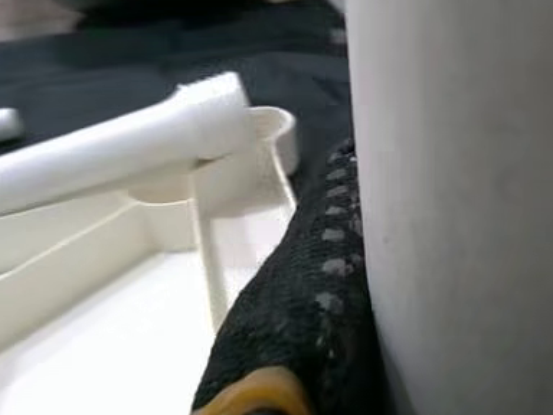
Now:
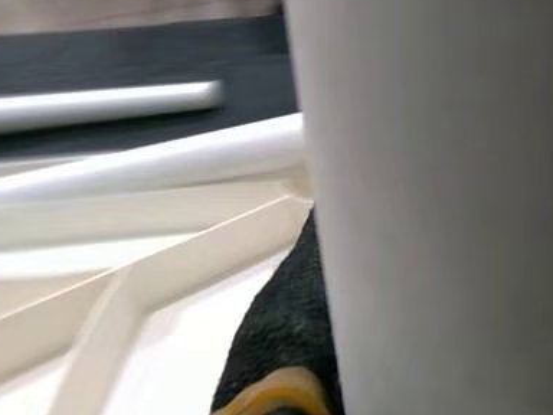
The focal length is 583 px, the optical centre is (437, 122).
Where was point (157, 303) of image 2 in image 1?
out of view
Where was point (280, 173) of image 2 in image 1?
[118, 181]
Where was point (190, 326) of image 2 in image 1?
[32, 360]
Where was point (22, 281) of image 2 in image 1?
out of view
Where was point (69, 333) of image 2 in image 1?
out of view
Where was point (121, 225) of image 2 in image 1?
out of view
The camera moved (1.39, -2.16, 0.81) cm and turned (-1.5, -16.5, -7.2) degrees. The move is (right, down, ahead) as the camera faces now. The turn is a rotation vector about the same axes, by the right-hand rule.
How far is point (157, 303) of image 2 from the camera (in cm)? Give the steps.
Match in image 1: out of view, so can't triangulate
Estimated depth ≈ 28.4 cm
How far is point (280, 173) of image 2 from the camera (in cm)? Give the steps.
Match in image 1: (118, 181)
Lens distortion: small
With the camera's turn undone = (118, 181) rotated by (1.5, 16.5, 7.2) degrees = (308, 134)
Parallax in y = 134 - 173 = -39 px
Pixels from centre = 134 - 122 = 12 px
Depth = (focal length × move down - pixels from centre × move ahead) / parallax = (583 × (-2.16) - 12 × 0.81) / (-39) = (-1259.28 - 9.72) / (-39) = -1269 / (-39) = 32.5 cm
